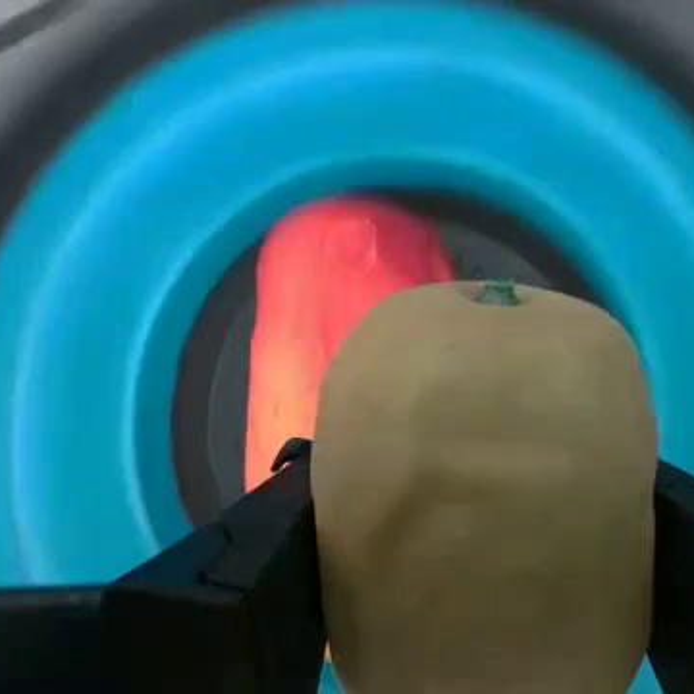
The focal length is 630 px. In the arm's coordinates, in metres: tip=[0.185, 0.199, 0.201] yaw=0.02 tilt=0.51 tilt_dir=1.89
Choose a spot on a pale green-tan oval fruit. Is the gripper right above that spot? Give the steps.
Pale green-tan oval fruit: at (482, 469)
Going straight down, the gripper lands at: (471, 461)
Offset right in the image ≈ 0.004 m
Offset up in the image ≈ 0.000 m
Image right, in the arm's axes = (cos(yaw), sin(yaw)) = (cos(0.02), sin(0.02)) = (1.000, 0.020)
Image up, in the arm's axes = (-sin(yaw), cos(yaw)) = (-0.020, 1.000)
Move = offset right × image right + offset up × image up = 0.004 × (1.000, 0.020) + 0.000 × (-0.020, 1.000) = (0.004, 0.000) m
Target = tip + move = (0.185, 0.199) + (0.004, 0.000) = (0.189, 0.199) m
Length of the move = √(0.004² + 0.000²) = 0.004 m
Lined up (within 0.02 m)? 0.004 < 0.02, so yes
